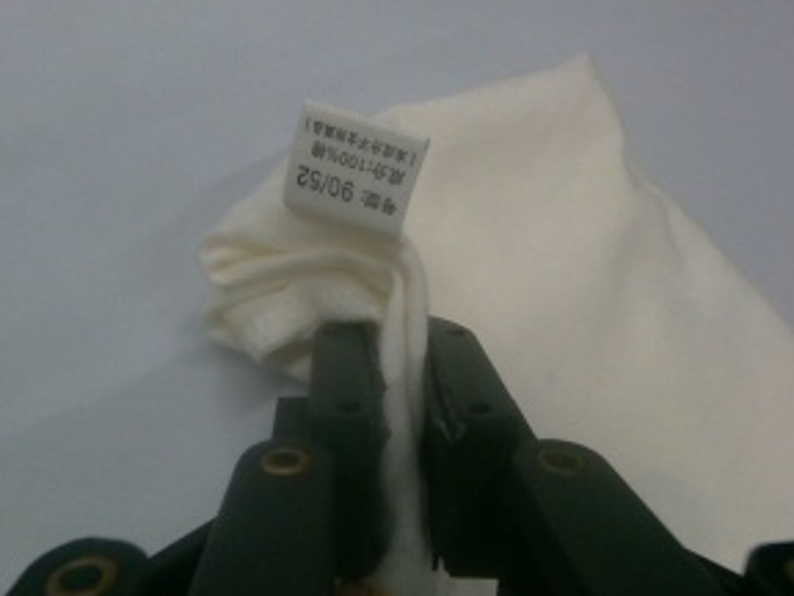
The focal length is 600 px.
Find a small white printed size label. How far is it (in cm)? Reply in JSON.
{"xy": [329, 172], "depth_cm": 8.6}
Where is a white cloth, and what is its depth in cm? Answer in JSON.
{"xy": [654, 365], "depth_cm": 11.1}
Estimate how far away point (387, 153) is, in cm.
8.3
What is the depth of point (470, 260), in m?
0.11
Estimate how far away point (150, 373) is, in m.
0.10
